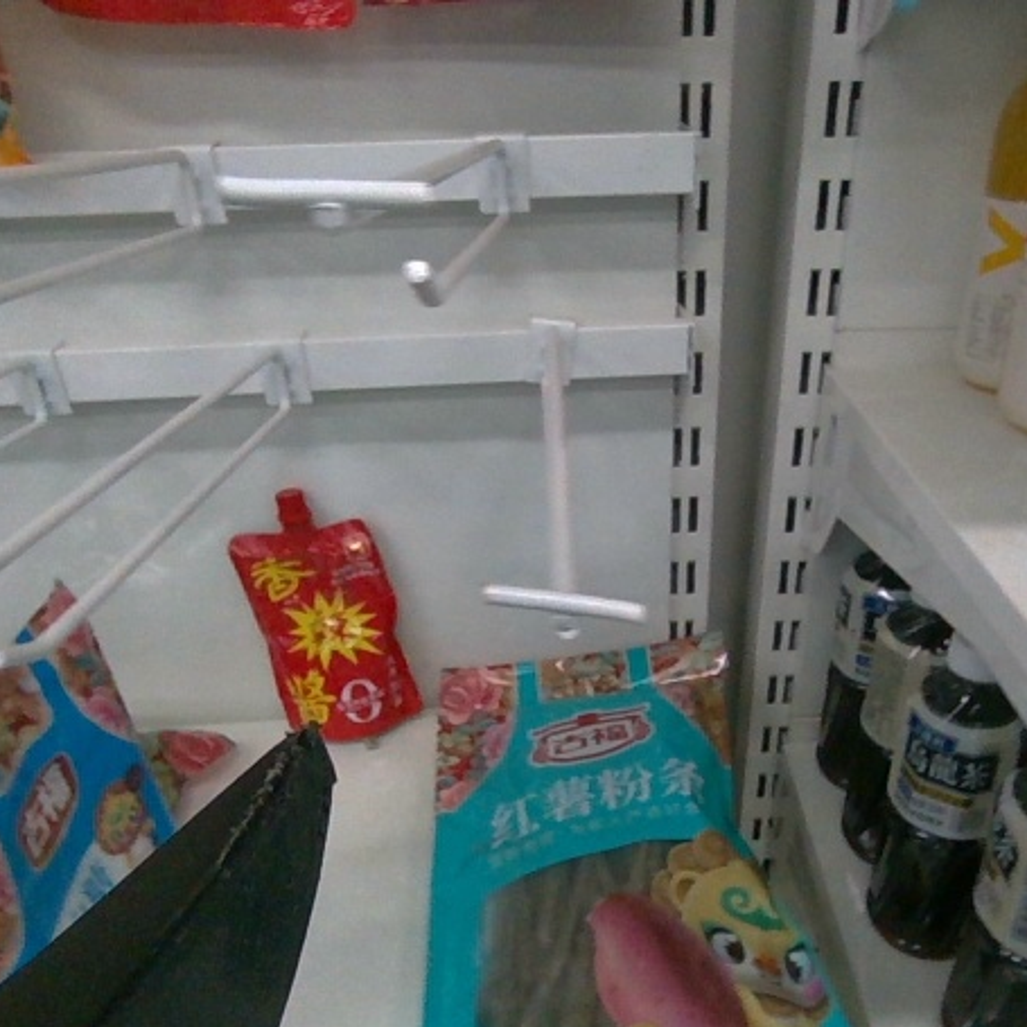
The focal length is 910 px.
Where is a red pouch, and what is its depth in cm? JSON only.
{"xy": [317, 585], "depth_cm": 58.2}
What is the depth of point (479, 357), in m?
0.499
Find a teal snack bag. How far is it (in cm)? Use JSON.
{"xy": [612, 942], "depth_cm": 42.2}
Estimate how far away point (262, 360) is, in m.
0.477
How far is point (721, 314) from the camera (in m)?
0.571
